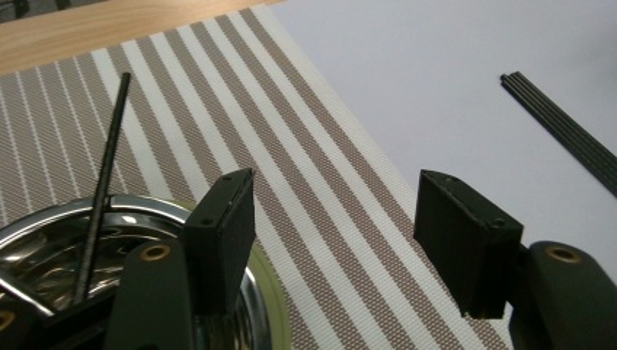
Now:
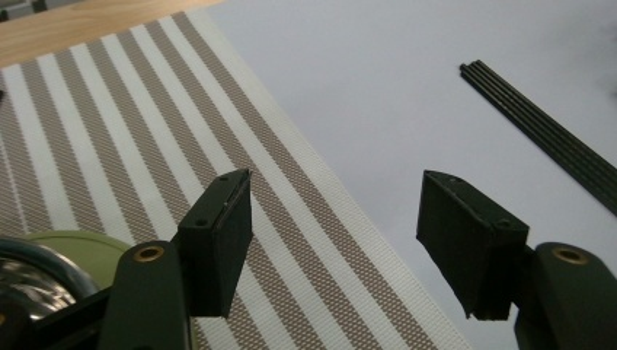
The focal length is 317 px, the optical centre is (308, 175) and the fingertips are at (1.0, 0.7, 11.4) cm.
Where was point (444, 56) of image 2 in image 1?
[487, 66]
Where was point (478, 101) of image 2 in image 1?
[516, 108]
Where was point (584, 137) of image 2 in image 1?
[607, 144]
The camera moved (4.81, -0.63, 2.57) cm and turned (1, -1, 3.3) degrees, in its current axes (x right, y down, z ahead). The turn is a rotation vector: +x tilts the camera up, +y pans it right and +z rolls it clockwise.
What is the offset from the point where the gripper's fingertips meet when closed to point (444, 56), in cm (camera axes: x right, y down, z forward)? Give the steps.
In image 1: (487, 66)
Lens distortion: small
With the camera's turn undone = (487, 66) rotated by (-1, 1, -3.3) degrees = (487, 61)
Shift in x = 487 - 444 = 43 px
Pixels from centre = 487 - 308 = 179 px
Depth = (focal length * move right - pixels from centre * move ahead) / shift = (317 * 4.81 - 179 * 2.57) / 43 = (1524.77 - 460.03) / 43 = 1064.74 / 43 = 24.8 cm
Right of the camera = (x - centre x) * depth / focal length = (444 - 308) * 24.8 / 317 = 10.6 cm
Down from the camera = (y - centre y) * depth / focal length = (56 - 175) * 24.8 / 317 = -9.3 cm
Offset = (right, down, depth) - fingertips = (10.6, -9.3, 24.8) - (1.0, 0.7, 11.4) = (9.6, -10.0, 13.4) cm
Would closing now pinch that exact spot? no
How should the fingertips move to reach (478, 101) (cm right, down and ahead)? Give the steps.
In image 1: (516, 108)
Lens distortion: small
With the camera's turn undone = (516, 108) rotated by (-1, 1, -3.3) degrees = (519, 101)
Shift in x = 519 - 478 = 41 px
Pixels from centre = 519 - 308 = 211 px
Depth = (focal length * move right - pixels from centre * move ahead) / shift = (317 * 4.81 - 211 * 2.57) / 41 = (1524.77 - 542.27) / 41 = 982.5 / 41 = 24.0 cm
Right of the camera = (x - centre x) * depth / focal length = (478 - 308) * 24.0 / 317 = 12.9 cm
Down from the camera = (y - centre y) * depth / focal length = (101 - 175) * 24.0 / 317 = -5.6 cm
Offset = (right, down, depth) - fingertips = (12.9, -5.6, 24.0) - (1.0, 0.7, 11.4) = (11.9, -6.3, 12.6) cm
Would closing now pinch that exact spot? no
